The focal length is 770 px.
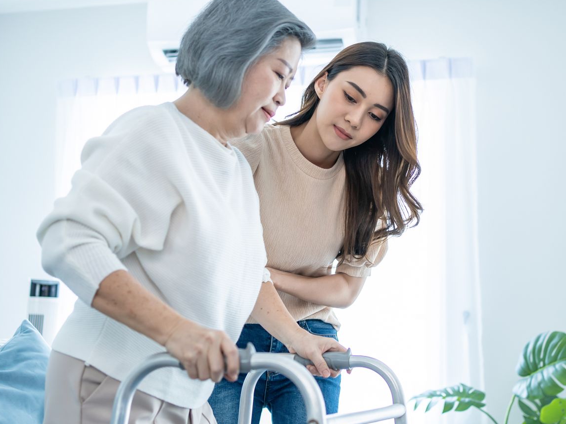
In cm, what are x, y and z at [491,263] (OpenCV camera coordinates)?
(93, 23, 337)

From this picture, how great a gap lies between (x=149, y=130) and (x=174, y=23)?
275 centimetres

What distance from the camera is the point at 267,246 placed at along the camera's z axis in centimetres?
161

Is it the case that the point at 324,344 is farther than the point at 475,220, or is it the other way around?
the point at 475,220

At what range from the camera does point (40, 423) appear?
2090 millimetres

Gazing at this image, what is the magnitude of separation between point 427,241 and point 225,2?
2344mm

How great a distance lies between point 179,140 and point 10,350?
1.30m

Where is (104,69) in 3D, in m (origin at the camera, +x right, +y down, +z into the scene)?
(-0.93, -0.75, 4.12)

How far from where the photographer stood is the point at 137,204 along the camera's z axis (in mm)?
1050

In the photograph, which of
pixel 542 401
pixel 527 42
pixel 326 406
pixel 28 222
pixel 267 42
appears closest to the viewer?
pixel 267 42

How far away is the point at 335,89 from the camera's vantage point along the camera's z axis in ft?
5.31

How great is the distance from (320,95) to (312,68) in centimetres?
202

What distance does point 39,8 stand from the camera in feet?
14.0

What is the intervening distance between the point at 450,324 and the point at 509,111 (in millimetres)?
1004

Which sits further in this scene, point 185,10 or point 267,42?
point 185,10

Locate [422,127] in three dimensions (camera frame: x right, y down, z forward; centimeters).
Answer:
(64, -39, 347)

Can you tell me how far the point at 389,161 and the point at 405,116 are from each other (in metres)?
0.11

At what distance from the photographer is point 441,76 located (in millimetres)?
3449

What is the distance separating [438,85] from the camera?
345 centimetres

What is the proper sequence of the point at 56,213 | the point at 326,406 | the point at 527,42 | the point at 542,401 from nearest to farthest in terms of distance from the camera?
1. the point at 56,213
2. the point at 326,406
3. the point at 542,401
4. the point at 527,42

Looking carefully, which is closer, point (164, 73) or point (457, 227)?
point (457, 227)

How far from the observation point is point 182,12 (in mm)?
3682

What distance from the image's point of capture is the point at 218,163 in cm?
118
